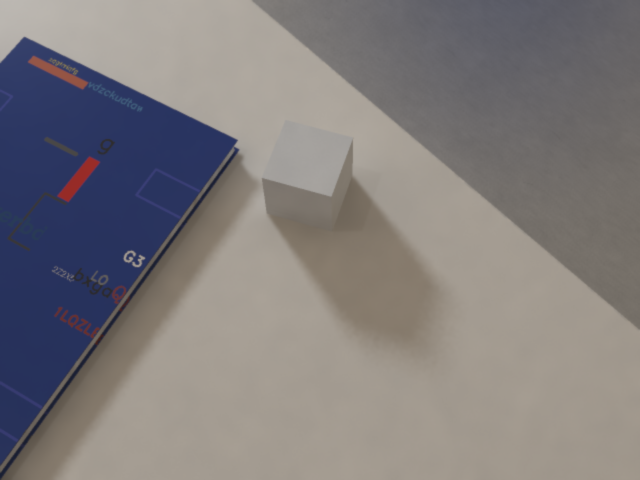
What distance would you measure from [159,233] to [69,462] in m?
0.108

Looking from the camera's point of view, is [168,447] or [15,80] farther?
[15,80]

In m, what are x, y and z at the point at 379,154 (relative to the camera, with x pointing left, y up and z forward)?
(-0.029, 0.042, 0.465)

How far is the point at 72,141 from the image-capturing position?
0.460 m

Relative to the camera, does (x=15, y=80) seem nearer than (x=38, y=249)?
No

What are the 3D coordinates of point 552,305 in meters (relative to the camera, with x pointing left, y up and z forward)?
(-0.105, -0.030, 0.426)

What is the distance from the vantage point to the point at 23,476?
1.297ft

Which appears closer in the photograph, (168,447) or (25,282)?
(168,447)

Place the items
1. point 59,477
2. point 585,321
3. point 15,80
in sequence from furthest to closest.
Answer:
point 15,80, point 585,321, point 59,477

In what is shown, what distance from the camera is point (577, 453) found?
0.395 m

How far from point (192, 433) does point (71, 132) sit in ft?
0.532

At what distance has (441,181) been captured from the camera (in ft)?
1.501

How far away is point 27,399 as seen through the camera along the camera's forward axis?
400 millimetres

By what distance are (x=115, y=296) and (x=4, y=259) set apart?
0.183ft

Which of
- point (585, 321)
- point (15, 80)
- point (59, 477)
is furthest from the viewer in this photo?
point (15, 80)

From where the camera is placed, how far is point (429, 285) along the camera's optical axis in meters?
0.432

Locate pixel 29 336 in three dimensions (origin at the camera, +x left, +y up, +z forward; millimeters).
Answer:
(127, -42, 413)

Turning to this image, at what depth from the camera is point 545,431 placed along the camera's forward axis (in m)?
0.400

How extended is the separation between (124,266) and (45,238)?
1.60 inches

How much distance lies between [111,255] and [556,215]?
1.096 metres

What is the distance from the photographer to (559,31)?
5.218 feet

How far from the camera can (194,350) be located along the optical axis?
42.0 cm

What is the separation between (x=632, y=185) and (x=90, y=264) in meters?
1.179
